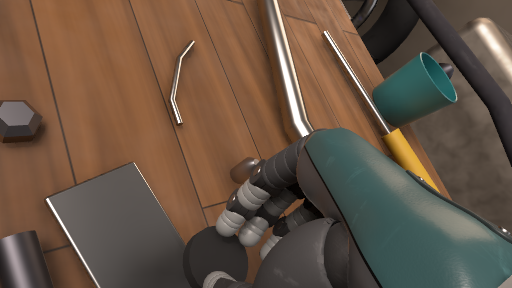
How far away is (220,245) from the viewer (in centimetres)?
19.6

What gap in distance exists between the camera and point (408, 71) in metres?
0.485

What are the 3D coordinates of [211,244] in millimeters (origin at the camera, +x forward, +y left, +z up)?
(192, 26, -59)

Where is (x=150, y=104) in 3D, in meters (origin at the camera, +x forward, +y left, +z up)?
(0.265, 0.085, 0.032)

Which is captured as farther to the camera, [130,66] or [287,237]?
[130,66]

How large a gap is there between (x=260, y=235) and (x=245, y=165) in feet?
0.252

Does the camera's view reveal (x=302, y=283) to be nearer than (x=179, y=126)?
Yes

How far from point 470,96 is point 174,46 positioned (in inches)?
50.64

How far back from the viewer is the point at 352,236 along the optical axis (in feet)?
0.291

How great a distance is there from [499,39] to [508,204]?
23.39 inches

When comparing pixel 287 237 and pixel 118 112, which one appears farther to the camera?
pixel 118 112

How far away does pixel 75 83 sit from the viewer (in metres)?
0.234

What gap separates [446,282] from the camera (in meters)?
0.066

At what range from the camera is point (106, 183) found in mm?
210

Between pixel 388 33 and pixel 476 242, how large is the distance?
1497 mm

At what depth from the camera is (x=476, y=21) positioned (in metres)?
1.218

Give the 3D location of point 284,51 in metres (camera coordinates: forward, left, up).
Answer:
(0.378, -0.033, 0.106)

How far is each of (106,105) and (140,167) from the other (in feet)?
0.173

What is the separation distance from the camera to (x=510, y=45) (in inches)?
46.56

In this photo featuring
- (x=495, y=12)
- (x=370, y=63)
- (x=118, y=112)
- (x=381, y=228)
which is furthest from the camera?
(x=495, y=12)

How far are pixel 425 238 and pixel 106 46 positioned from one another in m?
0.267

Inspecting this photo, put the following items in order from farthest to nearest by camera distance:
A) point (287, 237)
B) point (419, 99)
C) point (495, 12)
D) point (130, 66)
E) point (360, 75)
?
1. point (495, 12)
2. point (360, 75)
3. point (419, 99)
4. point (130, 66)
5. point (287, 237)

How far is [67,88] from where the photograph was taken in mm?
229
